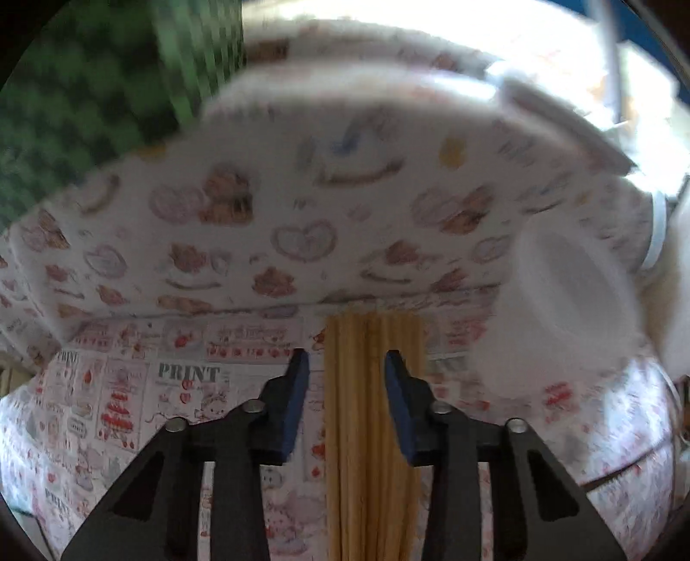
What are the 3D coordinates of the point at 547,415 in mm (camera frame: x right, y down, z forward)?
(160, 100, 145)

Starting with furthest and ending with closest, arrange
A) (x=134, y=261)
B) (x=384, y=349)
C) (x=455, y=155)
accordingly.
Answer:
(x=384, y=349) > (x=134, y=261) > (x=455, y=155)

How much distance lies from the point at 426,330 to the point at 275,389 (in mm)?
133

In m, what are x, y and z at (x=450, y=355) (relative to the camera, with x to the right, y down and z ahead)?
(0.078, 0.049, 0.178)

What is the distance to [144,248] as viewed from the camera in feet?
0.399

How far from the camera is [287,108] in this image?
0.275 ft

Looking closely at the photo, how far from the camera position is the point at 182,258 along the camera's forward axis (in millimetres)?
136

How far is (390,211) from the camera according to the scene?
13.4cm

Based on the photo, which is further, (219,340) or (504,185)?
(219,340)

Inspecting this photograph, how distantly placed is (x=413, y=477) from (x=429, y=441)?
0.092m

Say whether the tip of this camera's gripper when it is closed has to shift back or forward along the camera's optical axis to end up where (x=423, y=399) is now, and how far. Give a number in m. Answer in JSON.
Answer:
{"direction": "back", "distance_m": 0.046}

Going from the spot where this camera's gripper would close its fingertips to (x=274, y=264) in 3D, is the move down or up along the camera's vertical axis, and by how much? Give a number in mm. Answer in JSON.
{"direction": "up", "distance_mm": 49}

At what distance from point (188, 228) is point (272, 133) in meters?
0.069

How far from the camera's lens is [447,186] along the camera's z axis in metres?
0.122

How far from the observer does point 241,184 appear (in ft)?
0.353

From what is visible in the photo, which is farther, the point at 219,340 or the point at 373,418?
the point at 219,340

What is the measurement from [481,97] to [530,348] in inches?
5.61

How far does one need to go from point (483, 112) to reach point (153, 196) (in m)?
0.162

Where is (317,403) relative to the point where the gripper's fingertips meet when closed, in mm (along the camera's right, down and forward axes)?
(-16, 38, 26)

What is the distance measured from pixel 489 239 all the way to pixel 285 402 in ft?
0.531

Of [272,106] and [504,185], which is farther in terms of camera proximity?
[504,185]

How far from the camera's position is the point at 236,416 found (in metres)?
0.071

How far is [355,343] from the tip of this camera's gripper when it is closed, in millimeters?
50

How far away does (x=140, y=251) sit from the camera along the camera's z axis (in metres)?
0.122

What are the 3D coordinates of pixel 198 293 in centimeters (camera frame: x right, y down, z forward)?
(-10.1, 0.4, 16.6)

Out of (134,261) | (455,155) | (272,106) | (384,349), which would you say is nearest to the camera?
(272,106)

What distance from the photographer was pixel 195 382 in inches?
6.17
